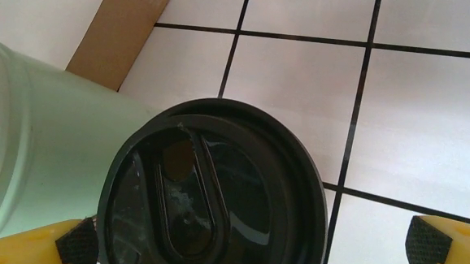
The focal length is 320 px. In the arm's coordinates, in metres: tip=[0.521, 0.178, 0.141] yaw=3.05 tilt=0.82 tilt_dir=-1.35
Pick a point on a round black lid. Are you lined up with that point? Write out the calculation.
Round black lid: at (211, 203)
Going straight down, the gripper lands at: (258, 234)
Error right in the image ≈ -0.014 m
Error up in the image ≈ 0.009 m
Image right, in the arm's axes = (cos(yaw), sin(yaw)) = (cos(3.05), sin(3.05)) = (-0.996, 0.091)
Image up, in the arm's axes = (-sin(yaw), cos(yaw)) = (-0.091, -0.996)
Move = error right × image right + error up × image up = -0.014 × (-0.996, 0.091) + 0.009 × (-0.091, -0.996) = (0.013, -0.010) m
Goal = tip + move = (0.521, 0.178) + (0.013, -0.010) = (0.534, 0.168) m
Distance to move = √(0.013² + (-0.010)²) = 0.016 m
Lined up (within 0.02 m)? 0.016 < 0.02, so yes
